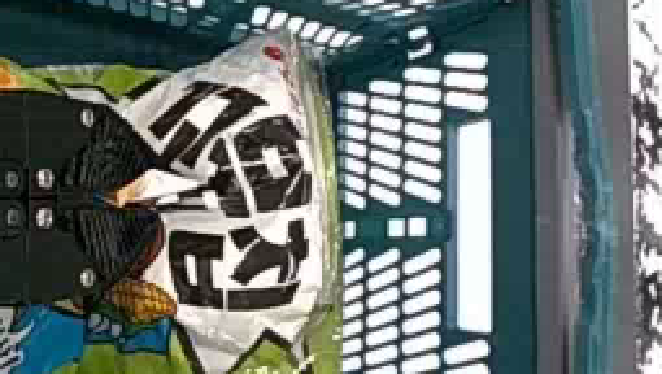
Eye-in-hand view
- How far apart are the spot at pixel [380, 323] and the spot at pixel [468, 107] in real space, point to point?
- 0.15 m.
- How far apart are the spot at pixel [478, 362] and the spot at pixel [619, 42] in real space, point to point?
- 2.07 m.
- How far apart are the spot at pixel [16, 162] and the spot at pixel [224, 1] in real space, point to point?
- 0.18 m.
